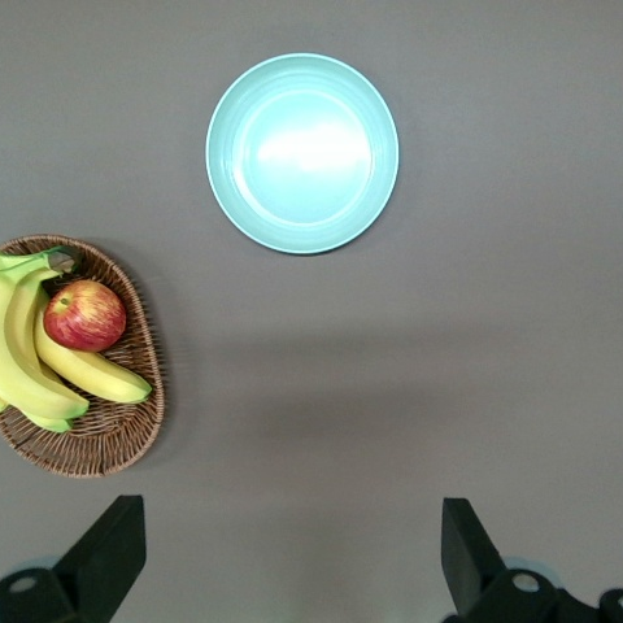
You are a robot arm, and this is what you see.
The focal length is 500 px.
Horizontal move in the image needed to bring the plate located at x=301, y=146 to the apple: left.
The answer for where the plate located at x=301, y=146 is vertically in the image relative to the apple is up.
